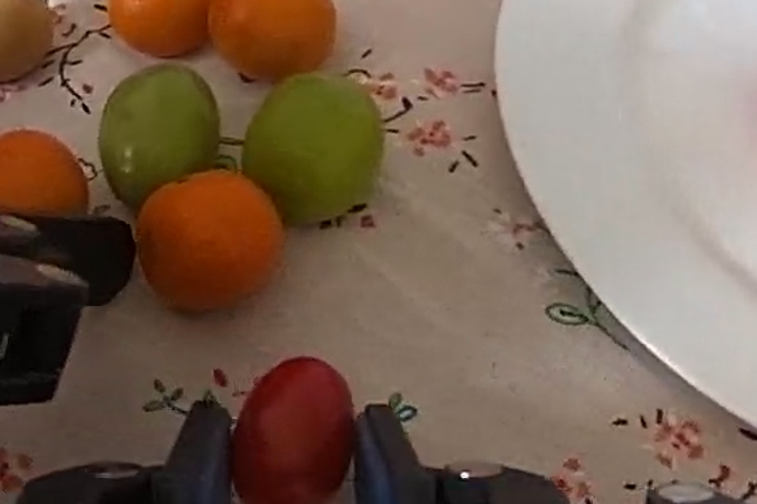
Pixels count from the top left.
Question: In photo terms, if a rope tied to the small orange seen at 209,236 is pulled rightwards, does the small orange seen at 209,236 move toward the centre or away from the centre?
Answer: toward the centre

Question: If one arm comes in from the left edge of the photo and another from the right, which arm is nearer to the small orange seen at 209,236, left or right?
Answer: left

